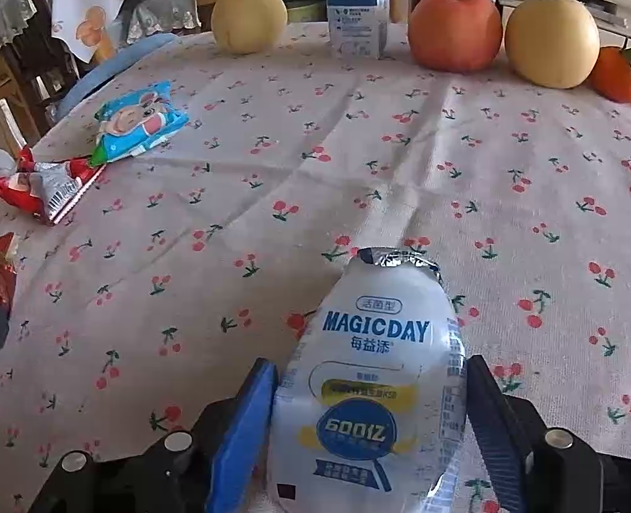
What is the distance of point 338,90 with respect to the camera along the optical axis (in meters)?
0.262

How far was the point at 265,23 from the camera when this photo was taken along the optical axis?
0.319 meters

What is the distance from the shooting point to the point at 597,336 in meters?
0.114

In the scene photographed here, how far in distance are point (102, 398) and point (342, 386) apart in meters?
0.105

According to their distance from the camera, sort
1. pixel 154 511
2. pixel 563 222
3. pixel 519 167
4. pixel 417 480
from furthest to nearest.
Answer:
pixel 519 167 → pixel 563 222 → pixel 417 480 → pixel 154 511

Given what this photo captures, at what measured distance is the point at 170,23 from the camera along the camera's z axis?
3.948 ft

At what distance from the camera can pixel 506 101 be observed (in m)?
0.228

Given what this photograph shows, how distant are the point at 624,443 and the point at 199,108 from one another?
332 mm

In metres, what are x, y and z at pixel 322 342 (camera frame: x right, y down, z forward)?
(0.002, 0.026, 0.113)

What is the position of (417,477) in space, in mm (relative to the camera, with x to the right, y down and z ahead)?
(25, 58, 85)

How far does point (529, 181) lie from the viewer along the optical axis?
17.3 cm

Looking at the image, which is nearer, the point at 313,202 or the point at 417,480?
the point at 417,480

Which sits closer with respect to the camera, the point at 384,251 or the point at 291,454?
the point at 291,454

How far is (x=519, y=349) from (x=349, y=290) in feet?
0.214

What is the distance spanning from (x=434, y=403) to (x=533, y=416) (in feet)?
0.094

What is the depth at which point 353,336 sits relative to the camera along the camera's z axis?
111mm

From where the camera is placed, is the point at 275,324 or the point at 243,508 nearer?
the point at 243,508

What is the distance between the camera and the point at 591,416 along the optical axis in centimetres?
9.7

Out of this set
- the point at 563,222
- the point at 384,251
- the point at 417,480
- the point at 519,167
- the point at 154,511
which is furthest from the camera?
the point at 519,167

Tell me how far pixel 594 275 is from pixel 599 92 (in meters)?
0.213

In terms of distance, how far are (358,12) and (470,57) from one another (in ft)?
0.324

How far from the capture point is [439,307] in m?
0.115

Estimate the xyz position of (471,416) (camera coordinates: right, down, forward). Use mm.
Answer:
(44, 46, 96)
